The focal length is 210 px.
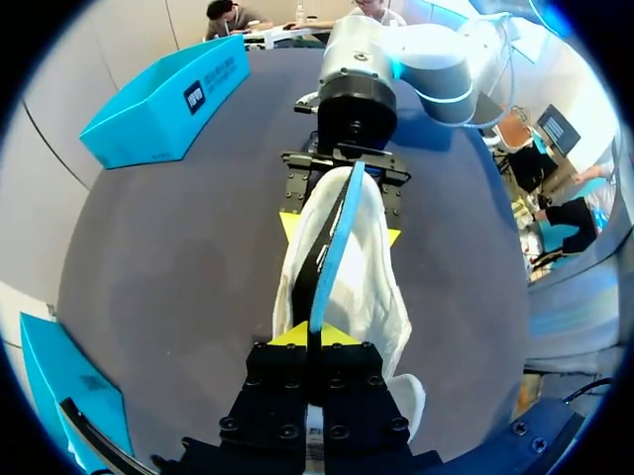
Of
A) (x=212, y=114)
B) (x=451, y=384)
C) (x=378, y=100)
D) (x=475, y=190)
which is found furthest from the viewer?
(x=212, y=114)

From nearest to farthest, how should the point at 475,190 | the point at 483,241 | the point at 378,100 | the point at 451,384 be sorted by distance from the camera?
1. the point at 378,100
2. the point at 451,384
3. the point at 483,241
4. the point at 475,190

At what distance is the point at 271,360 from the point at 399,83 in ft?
2.164

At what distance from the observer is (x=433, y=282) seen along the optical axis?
0.228m

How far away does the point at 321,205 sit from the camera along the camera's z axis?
5.45 inches

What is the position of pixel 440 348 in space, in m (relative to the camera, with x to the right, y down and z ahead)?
(0.151, 0.129, 0.197)

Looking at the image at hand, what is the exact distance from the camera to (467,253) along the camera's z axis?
243 millimetres

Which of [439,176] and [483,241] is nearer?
[483,241]

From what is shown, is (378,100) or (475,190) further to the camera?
(475,190)

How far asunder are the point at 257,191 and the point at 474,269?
32.5cm

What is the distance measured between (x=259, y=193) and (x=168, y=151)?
0.202m

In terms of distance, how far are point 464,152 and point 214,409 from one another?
1.948 ft

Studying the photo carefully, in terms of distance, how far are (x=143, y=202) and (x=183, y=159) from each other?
10.5cm

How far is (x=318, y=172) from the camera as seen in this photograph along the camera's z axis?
0.225 meters

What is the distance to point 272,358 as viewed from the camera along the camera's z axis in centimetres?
7.9

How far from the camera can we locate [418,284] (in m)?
0.228

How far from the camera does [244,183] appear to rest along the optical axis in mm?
275

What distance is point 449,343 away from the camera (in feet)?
0.650

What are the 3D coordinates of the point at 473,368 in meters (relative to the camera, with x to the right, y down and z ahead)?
(0.211, 0.170, 0.182)

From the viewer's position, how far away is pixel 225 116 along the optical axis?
34.3cm

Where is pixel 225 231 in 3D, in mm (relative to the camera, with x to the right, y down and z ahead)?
(-114, -14, 248)

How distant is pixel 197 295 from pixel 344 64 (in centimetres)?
31.7

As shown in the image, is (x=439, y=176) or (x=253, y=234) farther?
(x=439, y=176)
